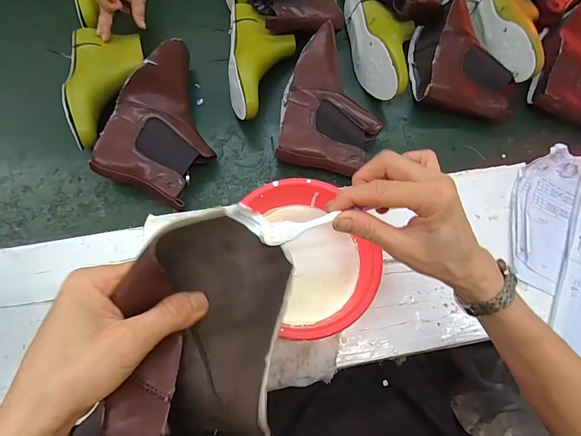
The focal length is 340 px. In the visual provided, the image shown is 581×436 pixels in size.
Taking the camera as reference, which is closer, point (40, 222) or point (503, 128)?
point (40, 222)

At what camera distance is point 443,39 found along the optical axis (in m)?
0.585

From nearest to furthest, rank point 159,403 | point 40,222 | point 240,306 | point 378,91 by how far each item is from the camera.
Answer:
point 159,403, point 240,306, point 40,222, point 378,91

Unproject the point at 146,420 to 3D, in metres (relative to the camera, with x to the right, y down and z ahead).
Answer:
(-0.089, 0.125, 0.209)

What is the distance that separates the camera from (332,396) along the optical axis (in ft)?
1.546

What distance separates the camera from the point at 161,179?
508 millimetres

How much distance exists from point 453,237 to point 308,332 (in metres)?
0.190

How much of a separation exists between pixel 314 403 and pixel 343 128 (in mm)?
416

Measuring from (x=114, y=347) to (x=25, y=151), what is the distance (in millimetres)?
540

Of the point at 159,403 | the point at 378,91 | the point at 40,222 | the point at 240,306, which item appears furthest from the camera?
the point at 378,91

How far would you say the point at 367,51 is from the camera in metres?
0.592

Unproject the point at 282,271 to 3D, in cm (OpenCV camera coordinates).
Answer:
(-0.6, 4.1, 25.6)

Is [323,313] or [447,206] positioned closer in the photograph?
[447,206]

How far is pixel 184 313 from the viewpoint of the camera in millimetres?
229

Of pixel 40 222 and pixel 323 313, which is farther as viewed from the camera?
pixel 40 222

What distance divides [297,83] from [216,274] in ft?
1.289

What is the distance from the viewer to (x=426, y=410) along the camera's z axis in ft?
1.489

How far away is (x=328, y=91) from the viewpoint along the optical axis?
546 mm

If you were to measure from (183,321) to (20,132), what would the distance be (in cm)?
58.5

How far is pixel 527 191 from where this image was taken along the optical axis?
0.518 m

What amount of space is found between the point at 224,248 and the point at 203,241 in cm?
1.7

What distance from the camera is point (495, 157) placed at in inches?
22.68

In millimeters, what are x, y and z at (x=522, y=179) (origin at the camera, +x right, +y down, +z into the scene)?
(361, -59, 522)
